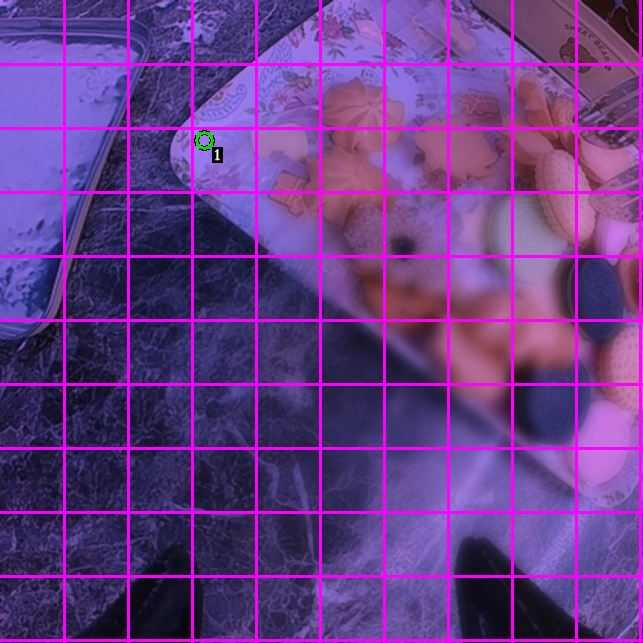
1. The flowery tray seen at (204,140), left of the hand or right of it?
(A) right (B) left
(B)
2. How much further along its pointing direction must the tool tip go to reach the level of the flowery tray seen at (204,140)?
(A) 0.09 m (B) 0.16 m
(B)
